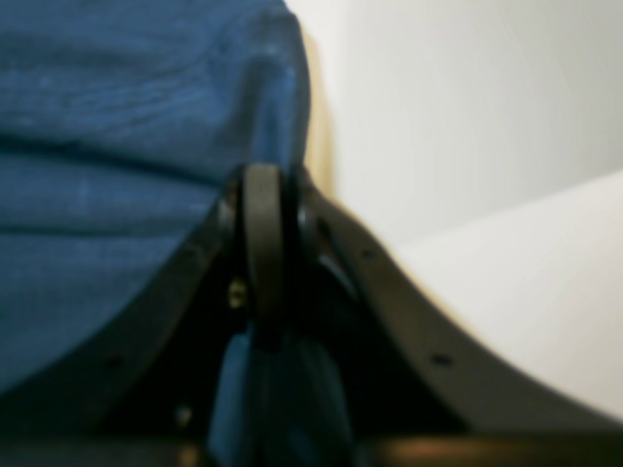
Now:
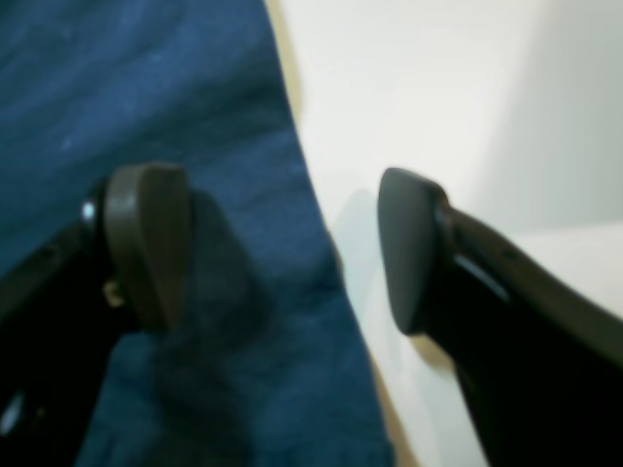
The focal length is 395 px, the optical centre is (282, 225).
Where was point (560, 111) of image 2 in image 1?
[386, 123]
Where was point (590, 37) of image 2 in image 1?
[404, 43]
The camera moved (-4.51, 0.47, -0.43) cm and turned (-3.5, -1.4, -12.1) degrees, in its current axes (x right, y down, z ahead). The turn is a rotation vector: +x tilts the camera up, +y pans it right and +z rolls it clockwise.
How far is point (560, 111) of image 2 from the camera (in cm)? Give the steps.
In image 1: (386, 123)
Lens distortion: small
Without the rotation = (386, 123) rotated by (3.5, 1.4, 12.1) degrees = (420, 122)
Disparity in x = 420 - 560 = -140 px
Pixels from centre = 420 - 282 = 138 px
Depth = (focal length * move right - pixels from centre * move ahead) / disparity = (395 * (-4.51) - 138 * (-0.43)) / (-140) = (-1781.45 - (-59.34)) / (-140) = -1722.11 / (-140) = 12.3 cm
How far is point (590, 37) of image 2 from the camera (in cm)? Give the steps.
In image 1: (404, 43)
Lens distortion: small
Without the rotation = (404, 43) rotated by (3.5, 1.4, 12.1) degrees = (458, 43)
Disparity in x = 458 - 590 = -132 px
Pixels from centre = 458 - 282 = 176 px
Depth = (focal length * move right - pixels from centre * move ahead) / disparity = (395 * (-4.51) - 176 * (-0.43)) / (-132) = (-1781.45 - (-75.68)) / (-132) = -1705.77 / (-132) = 12.9 cm
